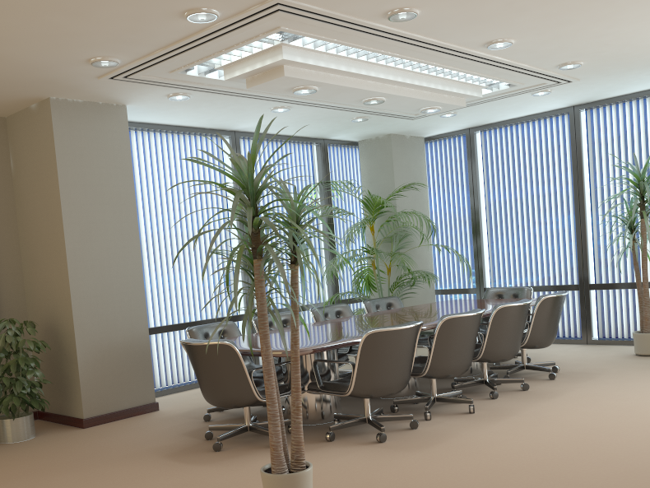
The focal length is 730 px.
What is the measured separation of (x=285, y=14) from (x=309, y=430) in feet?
10.3

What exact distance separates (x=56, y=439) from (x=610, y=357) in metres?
5.97

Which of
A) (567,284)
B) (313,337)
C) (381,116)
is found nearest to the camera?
(313,337)

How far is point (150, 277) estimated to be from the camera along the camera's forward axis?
8.18 m

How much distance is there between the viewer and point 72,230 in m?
6.68

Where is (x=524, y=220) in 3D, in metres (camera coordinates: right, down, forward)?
(2.73, -0.32, 10.05)

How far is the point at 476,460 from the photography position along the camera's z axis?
4633 millimetres

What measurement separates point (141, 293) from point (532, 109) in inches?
214

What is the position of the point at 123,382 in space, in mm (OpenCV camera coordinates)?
(-1956, 1342, 6925)

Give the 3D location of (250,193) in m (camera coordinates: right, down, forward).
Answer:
(-0.33, -0.22, 3.25)

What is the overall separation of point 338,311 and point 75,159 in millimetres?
3253

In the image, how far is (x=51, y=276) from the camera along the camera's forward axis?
684cm

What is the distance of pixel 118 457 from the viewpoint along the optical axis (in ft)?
17.7

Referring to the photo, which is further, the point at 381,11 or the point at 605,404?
the point at 605,404

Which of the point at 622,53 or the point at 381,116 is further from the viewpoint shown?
the point at 381,116

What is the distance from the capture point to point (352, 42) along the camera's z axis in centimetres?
582

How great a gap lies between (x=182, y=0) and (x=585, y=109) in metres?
6.30

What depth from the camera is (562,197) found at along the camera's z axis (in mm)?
9704

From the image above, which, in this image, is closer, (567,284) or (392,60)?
(392,60)

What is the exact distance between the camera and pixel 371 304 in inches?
337

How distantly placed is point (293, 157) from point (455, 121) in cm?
220

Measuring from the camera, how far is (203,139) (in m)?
8.86

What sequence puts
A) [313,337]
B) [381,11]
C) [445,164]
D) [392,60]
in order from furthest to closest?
1. [445,164]
2. [392,60]
3. [313,337]
4. [381,11]
